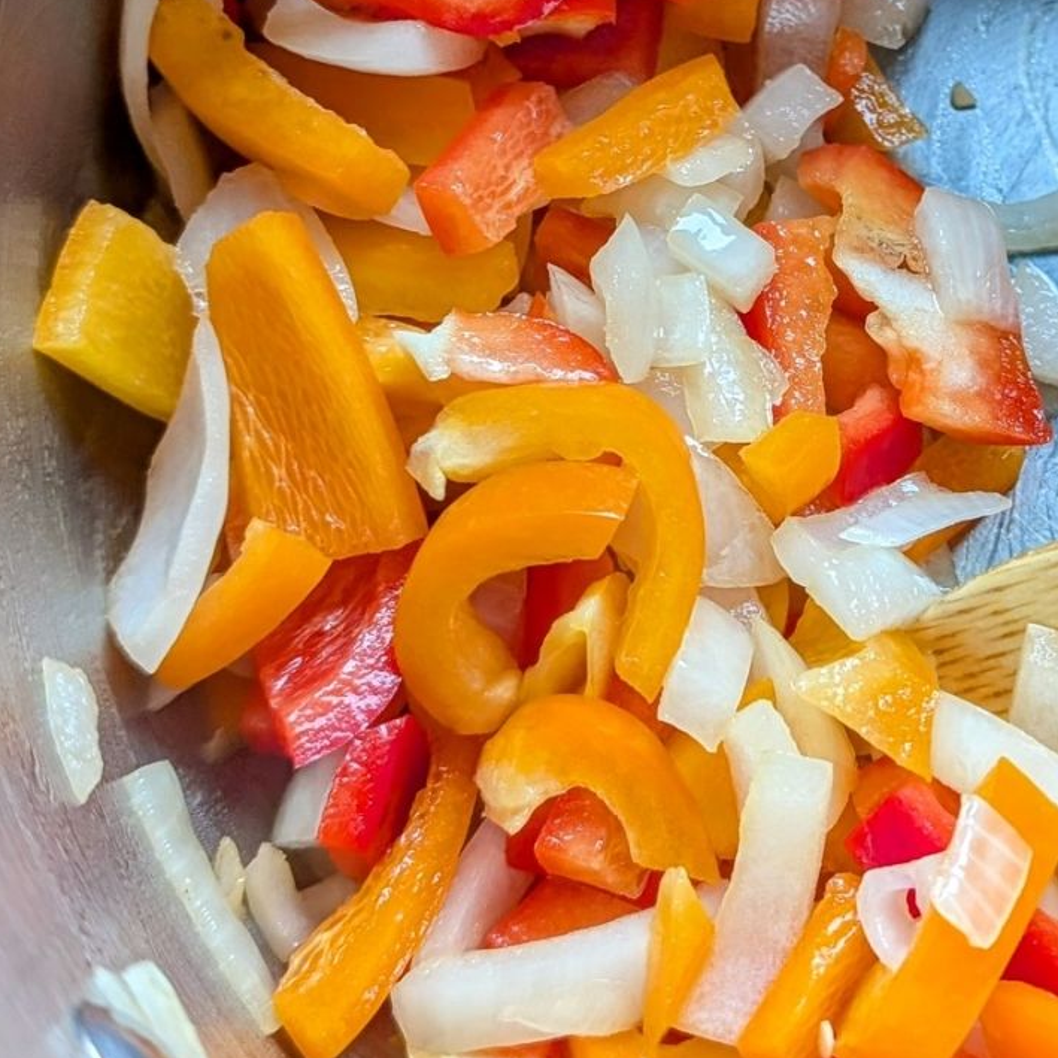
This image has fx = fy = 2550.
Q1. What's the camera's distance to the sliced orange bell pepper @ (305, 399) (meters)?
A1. Somewhere near 0.233 m.

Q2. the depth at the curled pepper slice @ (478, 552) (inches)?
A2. Around 9.1 in.

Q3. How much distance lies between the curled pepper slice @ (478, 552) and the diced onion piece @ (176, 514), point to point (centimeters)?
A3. It's about 2.8 cm.

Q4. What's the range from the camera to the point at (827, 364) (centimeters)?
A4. That's 26.3 cm.

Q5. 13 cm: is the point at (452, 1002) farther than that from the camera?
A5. Yes.

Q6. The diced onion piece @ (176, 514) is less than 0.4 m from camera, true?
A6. Yes.

